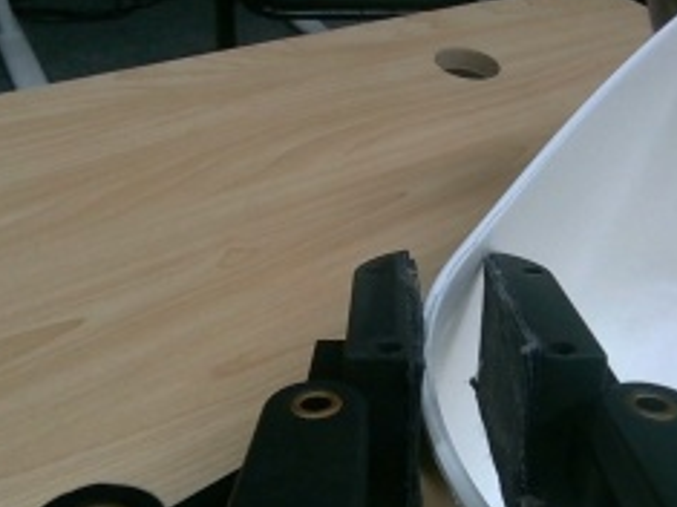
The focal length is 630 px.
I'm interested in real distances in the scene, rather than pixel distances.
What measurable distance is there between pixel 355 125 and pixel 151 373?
21.0 centimetres

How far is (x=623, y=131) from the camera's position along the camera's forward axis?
20.0cm

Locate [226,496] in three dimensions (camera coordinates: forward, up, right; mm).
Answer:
(68, -27, -12)

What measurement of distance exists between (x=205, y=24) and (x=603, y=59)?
1546 millimetres

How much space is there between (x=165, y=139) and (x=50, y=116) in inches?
2.77

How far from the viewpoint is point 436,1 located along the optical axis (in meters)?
1.018

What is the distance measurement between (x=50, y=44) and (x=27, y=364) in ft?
5.476

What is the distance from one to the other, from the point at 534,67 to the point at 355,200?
22.5cm

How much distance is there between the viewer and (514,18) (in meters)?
0.540

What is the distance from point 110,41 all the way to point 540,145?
159.2 cm

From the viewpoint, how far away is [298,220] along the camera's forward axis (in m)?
0.327

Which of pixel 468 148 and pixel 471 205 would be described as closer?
pixel 471 205

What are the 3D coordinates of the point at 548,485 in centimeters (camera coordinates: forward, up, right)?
(7.7, -3.0, 2.7)

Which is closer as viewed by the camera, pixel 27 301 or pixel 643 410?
pixel 643 410

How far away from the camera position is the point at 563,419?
7.4 centimetres

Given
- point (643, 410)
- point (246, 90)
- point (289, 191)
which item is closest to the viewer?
point (643, 410)

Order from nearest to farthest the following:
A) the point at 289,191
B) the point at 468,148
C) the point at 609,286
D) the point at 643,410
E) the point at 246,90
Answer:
the point at 643,410
the point at 609,286
the point at 289,191
the point at 468,148
the point at 246,90

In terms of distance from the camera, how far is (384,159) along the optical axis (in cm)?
37.2

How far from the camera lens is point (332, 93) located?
0.425 m

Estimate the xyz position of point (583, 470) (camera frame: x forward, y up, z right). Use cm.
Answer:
(7.3, -2.7, 3.0)

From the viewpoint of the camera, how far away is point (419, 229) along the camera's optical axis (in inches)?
12.92

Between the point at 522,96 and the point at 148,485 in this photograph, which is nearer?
the point at 148,485

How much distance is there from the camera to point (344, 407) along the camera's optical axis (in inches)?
2.77
